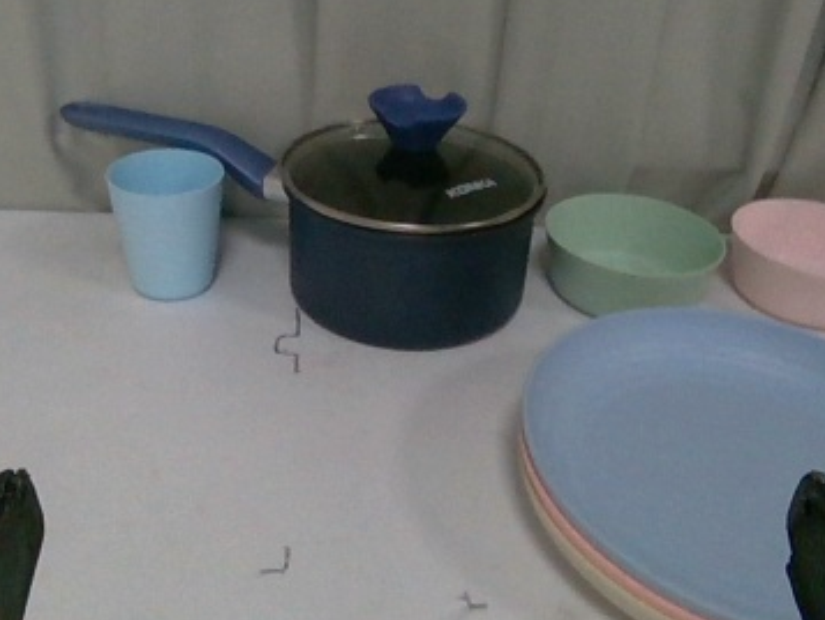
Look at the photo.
The blue plate at pixel (673, 422) sideways from the fingers: how far?
=> Estimate: 18.8 cm right.
